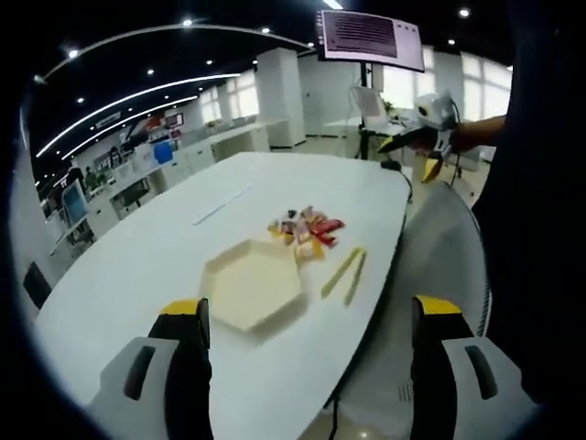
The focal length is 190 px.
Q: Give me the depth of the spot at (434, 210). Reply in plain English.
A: In camera coordinates, the spot at (434, 210) has a depth of 34.1 cm.
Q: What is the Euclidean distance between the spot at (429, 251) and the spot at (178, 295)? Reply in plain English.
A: The actual distance between the spot at (429, 251) and the spot at (178, 295) is close to 52.8 cm.
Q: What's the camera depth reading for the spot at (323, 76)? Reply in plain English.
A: The camera's distance to the spot at (323, 76) comes out to 394.7 cm.
